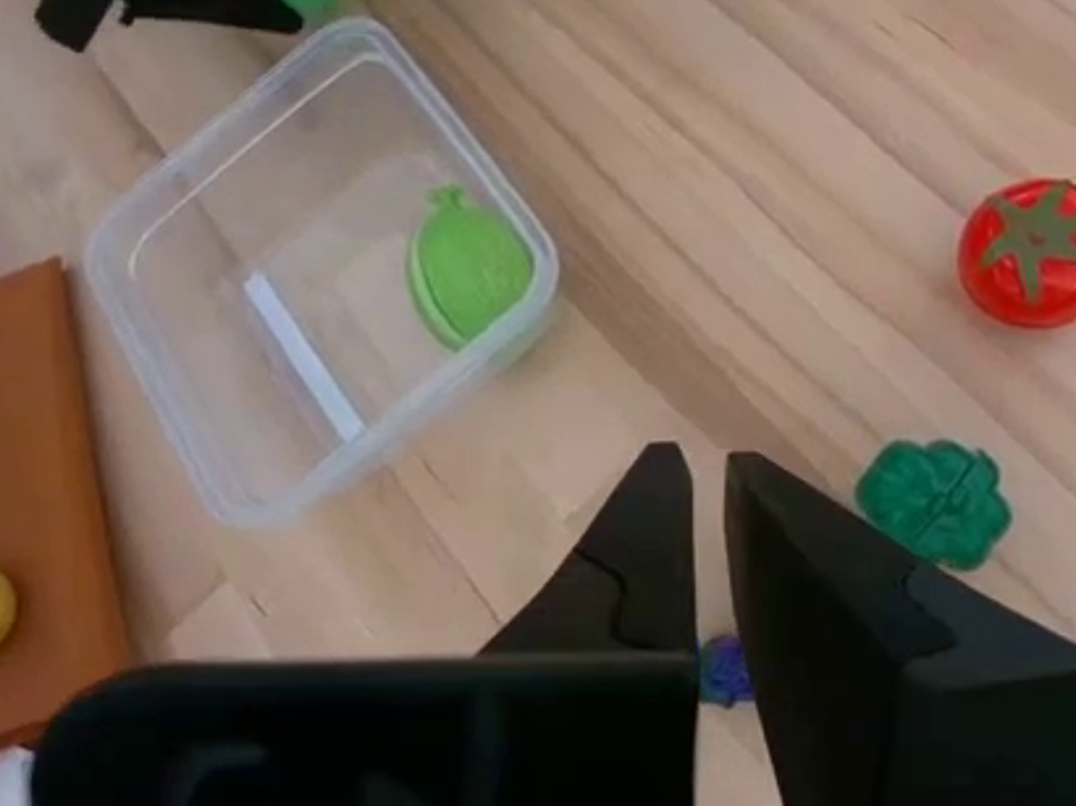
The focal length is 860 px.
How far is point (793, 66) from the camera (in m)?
0.387
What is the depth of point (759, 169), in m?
0.379
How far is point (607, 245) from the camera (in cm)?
38.7
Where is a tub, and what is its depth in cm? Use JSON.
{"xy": [316, 253], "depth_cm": 42.1}
